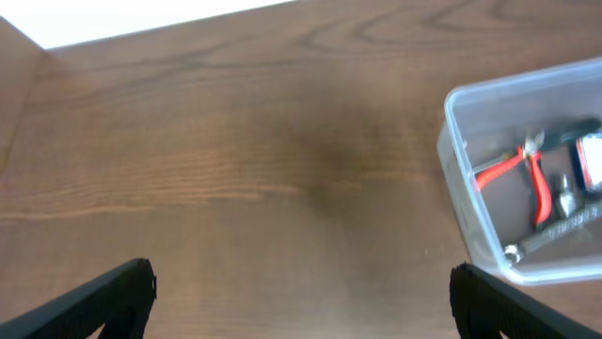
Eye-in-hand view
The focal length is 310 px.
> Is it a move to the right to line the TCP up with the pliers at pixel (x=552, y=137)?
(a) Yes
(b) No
(a) Yes
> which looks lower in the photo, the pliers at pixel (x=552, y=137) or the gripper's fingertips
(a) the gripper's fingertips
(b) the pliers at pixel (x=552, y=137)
(a) the gripper's fingertips
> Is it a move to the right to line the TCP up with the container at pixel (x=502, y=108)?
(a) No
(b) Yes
(b) Yes
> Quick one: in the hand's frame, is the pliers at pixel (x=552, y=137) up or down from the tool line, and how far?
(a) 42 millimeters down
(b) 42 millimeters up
(a) 42 millimeters down
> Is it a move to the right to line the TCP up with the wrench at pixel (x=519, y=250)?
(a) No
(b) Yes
(b) Yes
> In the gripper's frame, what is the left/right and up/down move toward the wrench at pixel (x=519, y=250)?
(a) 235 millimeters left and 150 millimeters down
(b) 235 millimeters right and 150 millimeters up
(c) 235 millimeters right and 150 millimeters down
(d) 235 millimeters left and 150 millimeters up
(c) 235 millimeters right and 150 millimeters down
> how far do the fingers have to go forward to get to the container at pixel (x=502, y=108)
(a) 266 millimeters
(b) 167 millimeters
(a) 266 millimeters
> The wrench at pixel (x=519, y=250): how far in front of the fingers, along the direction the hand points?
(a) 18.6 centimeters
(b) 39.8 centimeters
(a) 18.6 centimeters
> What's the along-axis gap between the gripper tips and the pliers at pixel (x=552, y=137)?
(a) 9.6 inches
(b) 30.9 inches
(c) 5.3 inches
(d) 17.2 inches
(a) 9.6 inches
